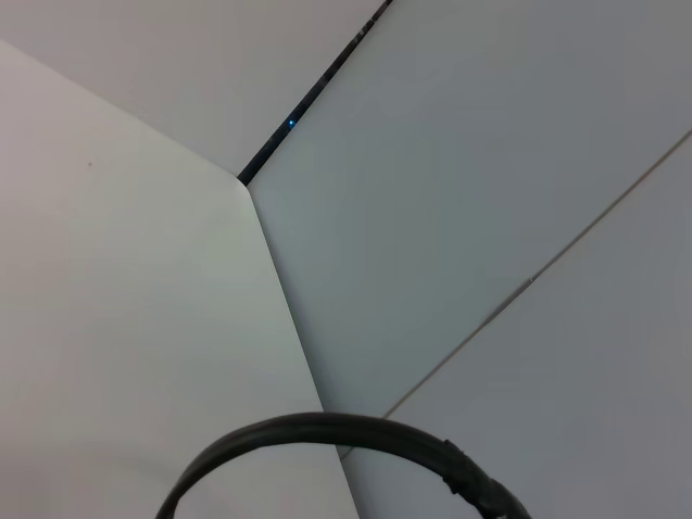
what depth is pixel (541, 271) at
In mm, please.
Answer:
473 millimetres
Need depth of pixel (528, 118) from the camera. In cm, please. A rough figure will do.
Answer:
53 centimetres
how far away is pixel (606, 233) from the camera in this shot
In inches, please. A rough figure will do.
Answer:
18 inches
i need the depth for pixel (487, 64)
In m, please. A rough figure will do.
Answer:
0.59 metres
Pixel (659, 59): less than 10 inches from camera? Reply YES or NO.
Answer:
NO
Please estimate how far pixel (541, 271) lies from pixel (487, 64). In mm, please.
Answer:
214 millimetres
